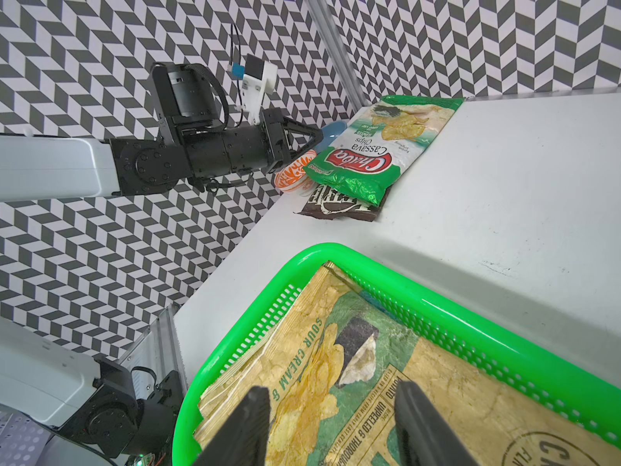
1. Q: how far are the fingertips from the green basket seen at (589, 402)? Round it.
6 in
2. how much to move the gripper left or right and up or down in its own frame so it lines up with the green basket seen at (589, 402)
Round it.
right by 6 in and down by 2 in
